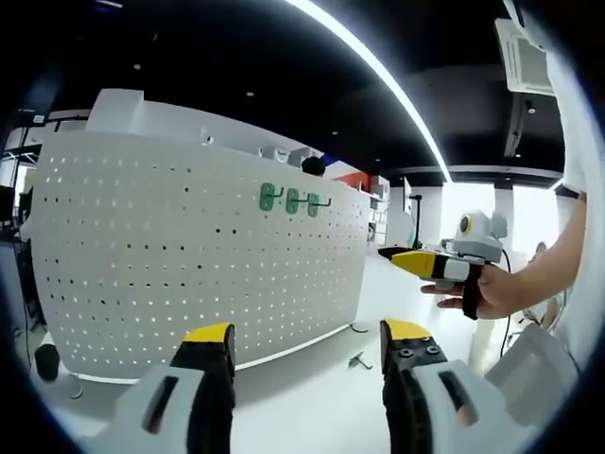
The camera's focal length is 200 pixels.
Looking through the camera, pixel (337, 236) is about 44.1 cm away.
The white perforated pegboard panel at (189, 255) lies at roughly 23.7 cm from the camera.
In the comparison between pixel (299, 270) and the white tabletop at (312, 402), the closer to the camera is the white tabletop at (312, 402).
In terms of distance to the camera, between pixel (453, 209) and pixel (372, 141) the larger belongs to pixel (453, 209).
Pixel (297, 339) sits 39.0 cm from the camera.
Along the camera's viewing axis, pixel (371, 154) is 386.9 cm out.
